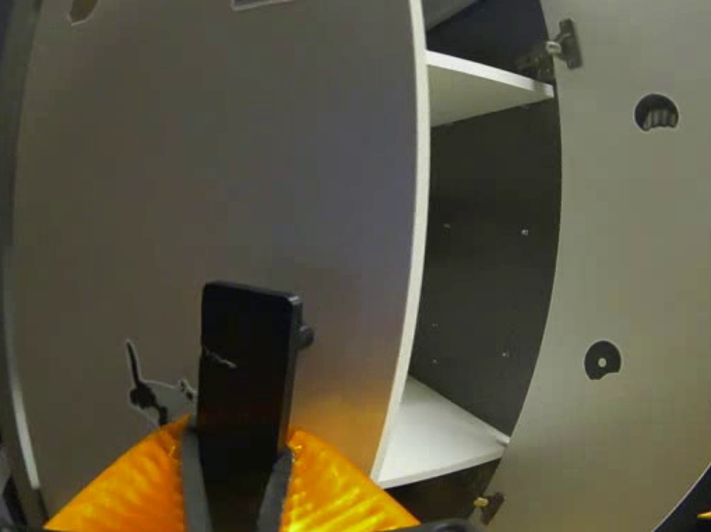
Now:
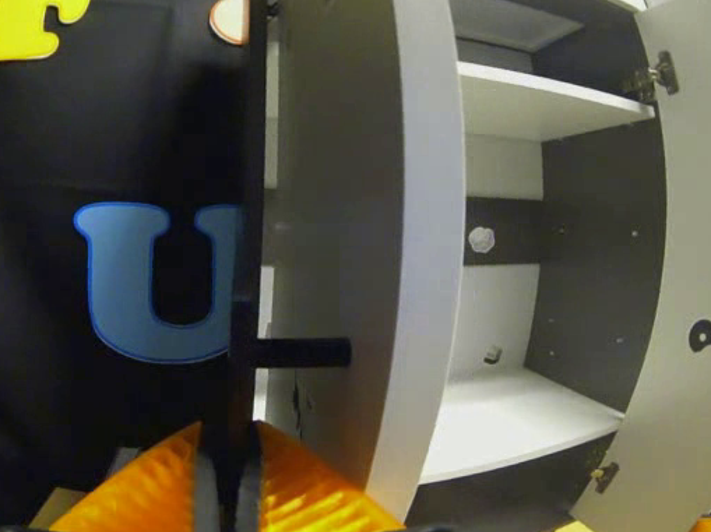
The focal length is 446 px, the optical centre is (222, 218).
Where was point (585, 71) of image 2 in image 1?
[482, 48]
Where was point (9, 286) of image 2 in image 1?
out of view
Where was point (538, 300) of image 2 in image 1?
[418, 301]
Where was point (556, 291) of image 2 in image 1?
[441, 293]
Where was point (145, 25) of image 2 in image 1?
[11, 3]
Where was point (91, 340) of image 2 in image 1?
out of view
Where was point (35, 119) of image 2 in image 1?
out of view
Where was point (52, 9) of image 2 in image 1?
out of view
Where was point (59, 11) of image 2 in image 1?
out of view
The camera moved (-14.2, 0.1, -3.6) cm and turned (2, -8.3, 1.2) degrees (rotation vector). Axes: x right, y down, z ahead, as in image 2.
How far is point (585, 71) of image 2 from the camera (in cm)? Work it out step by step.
Match in image 1: (482, 48)
Lens distortion: too large to triangulate
Estimated depth ≈ 45.7 cm
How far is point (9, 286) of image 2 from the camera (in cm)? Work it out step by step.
Match in image 1: out of view, so can't triangulate
Estimated depth ≈ 71.6 cm
